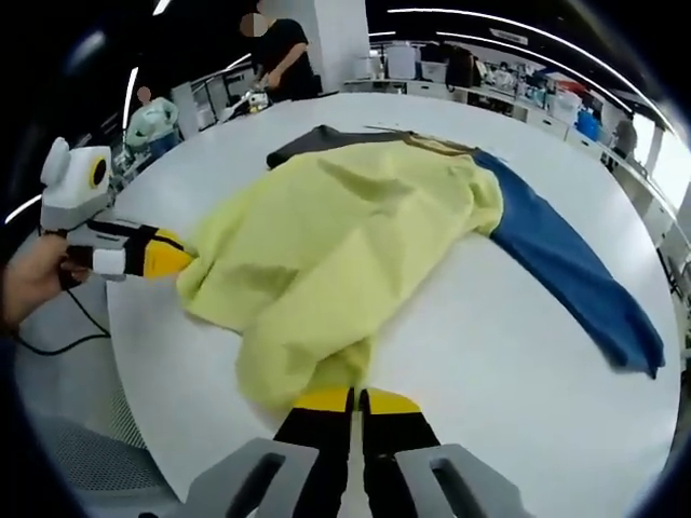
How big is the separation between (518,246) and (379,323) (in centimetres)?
15.3

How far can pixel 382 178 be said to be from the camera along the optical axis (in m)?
0.21

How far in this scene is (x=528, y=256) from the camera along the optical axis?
161 mm

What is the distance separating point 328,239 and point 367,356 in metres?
0.10

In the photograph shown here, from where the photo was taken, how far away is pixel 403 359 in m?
0.12

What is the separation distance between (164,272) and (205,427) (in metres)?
0.13

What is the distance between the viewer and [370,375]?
4.72 inches

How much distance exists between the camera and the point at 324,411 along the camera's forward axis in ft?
0.26

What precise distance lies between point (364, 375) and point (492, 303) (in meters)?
0.10

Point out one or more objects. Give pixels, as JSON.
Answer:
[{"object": "blue sleeve", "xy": [568, 269]}]

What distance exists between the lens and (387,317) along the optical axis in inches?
5.21

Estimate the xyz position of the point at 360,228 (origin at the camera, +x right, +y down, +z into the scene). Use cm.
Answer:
(0.5, -3.6, 15.8)

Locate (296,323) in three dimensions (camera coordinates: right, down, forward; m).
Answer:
(-0.031, 0.024, 0.122)

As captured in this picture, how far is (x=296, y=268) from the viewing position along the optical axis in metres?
0.16

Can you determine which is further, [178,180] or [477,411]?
[178,180]

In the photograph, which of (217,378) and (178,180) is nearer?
(217,378)

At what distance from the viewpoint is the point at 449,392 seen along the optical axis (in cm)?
10.4

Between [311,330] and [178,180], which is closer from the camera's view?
[311,330]
